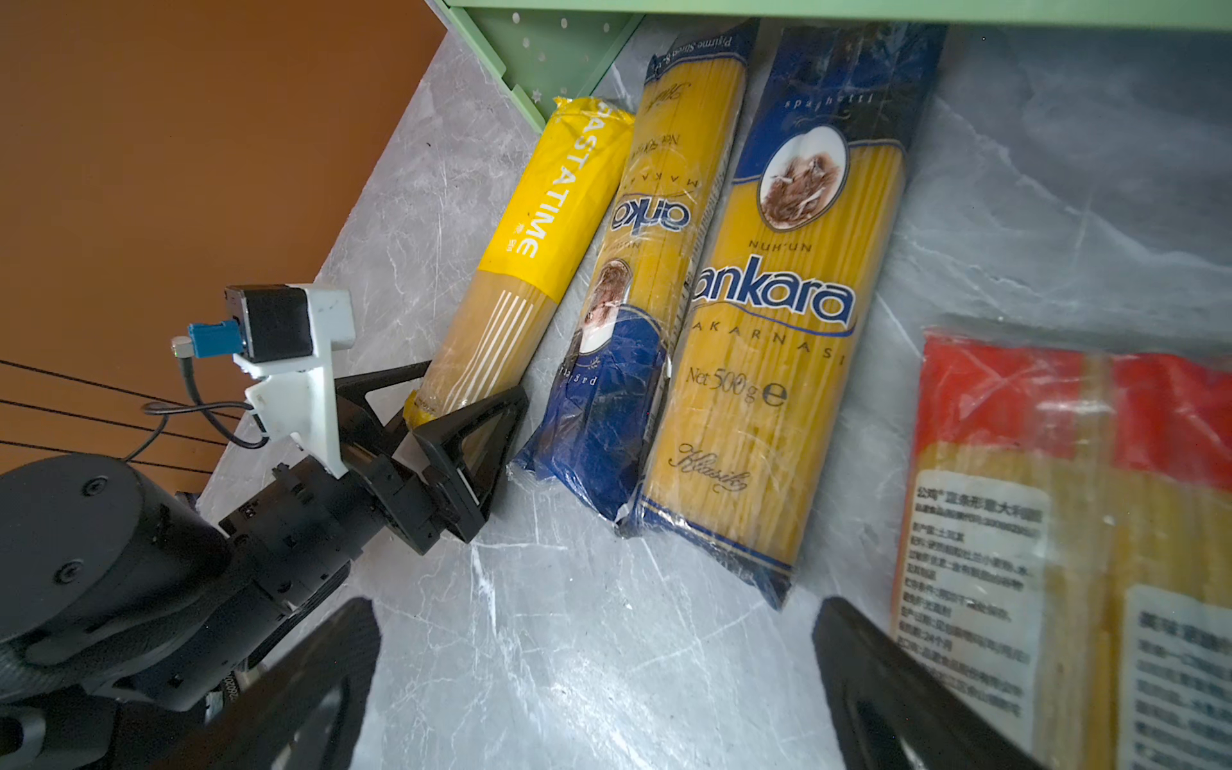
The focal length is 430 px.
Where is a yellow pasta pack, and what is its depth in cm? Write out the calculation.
Position in the image: (793, 263)
Opposite edges: (700, 271), (863, 317)
Apparent span = sqrt((863 - 700)**2 + (317 - 271)**2) = 169 px
Physical span ~ 7.4 cm
Depth = focal length * physical span / apparent span = 430 * 7.4 / 169 = 18.8 cm
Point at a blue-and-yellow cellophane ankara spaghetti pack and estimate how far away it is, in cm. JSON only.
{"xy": [588, 442], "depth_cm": 21.1}
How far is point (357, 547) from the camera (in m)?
0.235
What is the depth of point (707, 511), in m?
0.175
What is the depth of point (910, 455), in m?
0.163
